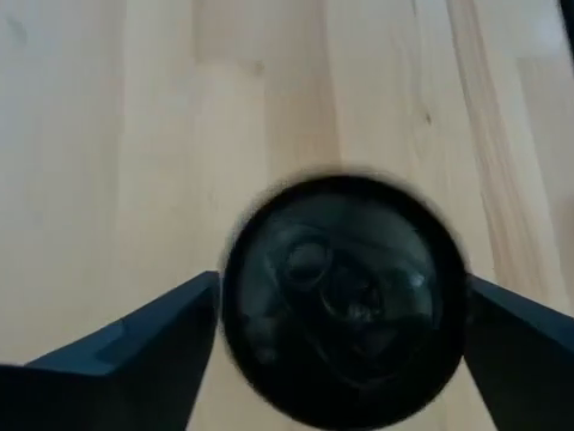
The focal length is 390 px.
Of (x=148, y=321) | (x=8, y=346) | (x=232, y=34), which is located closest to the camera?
(x=148, y=321)

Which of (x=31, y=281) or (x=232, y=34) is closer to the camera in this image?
(x=31, y=281)

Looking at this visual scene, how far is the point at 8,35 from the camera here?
10.29 inches

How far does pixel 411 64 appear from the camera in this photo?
10.89 inches

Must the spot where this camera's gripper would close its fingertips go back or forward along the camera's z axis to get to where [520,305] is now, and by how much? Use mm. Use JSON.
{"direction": "back", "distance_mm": 30}

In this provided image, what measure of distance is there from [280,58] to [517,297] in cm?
23.2

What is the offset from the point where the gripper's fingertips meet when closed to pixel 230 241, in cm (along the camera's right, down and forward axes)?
(-4.7, -0.4, 13.0)

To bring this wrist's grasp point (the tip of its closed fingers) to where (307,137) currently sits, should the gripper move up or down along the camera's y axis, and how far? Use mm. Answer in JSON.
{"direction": "up", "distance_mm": 72}

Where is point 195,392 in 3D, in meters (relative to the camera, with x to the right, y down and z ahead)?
(-0.021, 0.040, 0.087)

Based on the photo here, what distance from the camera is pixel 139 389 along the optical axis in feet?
0.21

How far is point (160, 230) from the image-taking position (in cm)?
23.7

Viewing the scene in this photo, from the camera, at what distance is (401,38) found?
0.28 m

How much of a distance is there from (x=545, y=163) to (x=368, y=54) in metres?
0.15

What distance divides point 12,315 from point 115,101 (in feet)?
0.47

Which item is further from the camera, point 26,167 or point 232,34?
point 232,34

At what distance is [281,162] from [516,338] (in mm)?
193

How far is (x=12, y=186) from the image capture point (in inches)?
9.37

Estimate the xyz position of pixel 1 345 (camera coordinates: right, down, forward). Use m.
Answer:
(-0.160, 0.073, 0.217)

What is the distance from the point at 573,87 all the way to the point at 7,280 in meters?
0.40

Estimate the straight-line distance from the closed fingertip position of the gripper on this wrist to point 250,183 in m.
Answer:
0.15

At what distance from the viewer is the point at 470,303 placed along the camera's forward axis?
0.09 meters

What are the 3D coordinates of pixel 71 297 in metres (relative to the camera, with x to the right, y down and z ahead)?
(-0.125, 0.047, 0.225)

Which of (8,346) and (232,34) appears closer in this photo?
(8,346)

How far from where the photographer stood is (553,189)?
0.26 m

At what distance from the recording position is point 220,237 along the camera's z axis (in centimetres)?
23.9

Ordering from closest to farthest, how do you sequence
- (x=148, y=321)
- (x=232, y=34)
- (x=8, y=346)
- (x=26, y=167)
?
1. (x=148, y=321)
2. (x=8, y=346)
3. (x=26, y=167)
4. (x=232, y=34)

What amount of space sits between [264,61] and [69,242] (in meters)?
0.17
